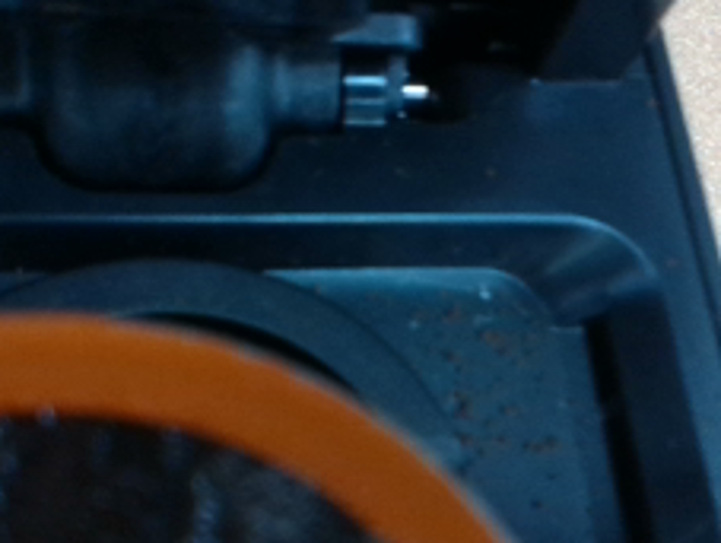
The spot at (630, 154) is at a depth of 108 mm.
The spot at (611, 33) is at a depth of 104 mm.
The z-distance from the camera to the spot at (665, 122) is 111 mm.
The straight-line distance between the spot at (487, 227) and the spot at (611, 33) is 25 mm.
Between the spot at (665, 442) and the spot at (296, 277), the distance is 42 mm.
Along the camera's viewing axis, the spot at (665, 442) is 98 mm out.
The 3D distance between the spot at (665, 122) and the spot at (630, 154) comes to 7 mm.
